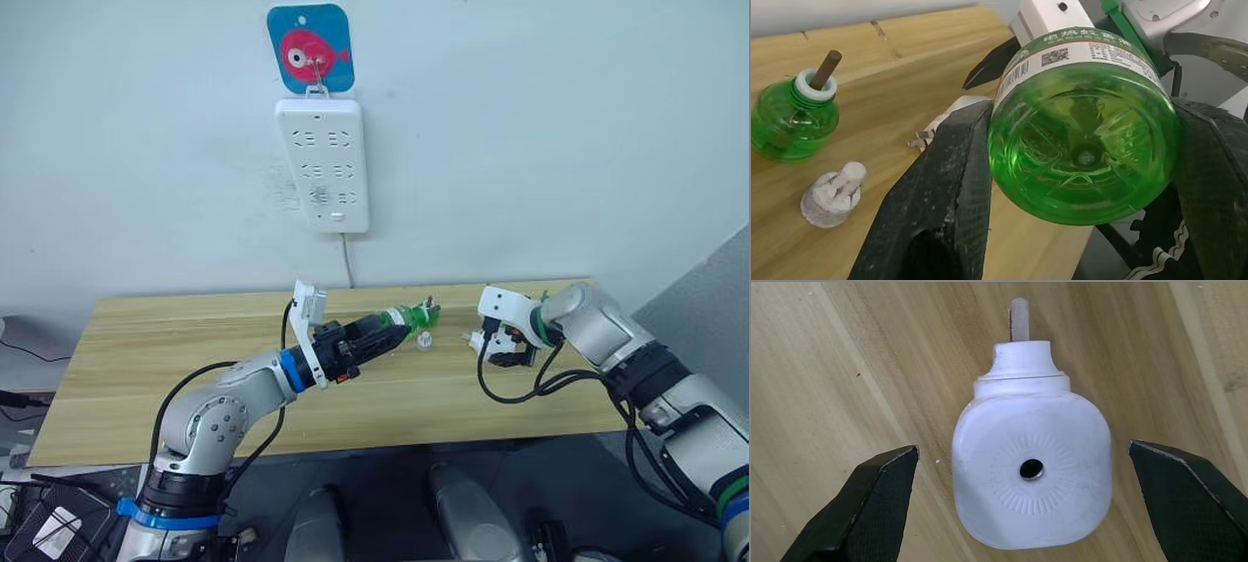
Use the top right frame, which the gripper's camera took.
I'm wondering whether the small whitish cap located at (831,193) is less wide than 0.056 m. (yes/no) Yes.
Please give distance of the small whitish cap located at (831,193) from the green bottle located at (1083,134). ~0.196 m.
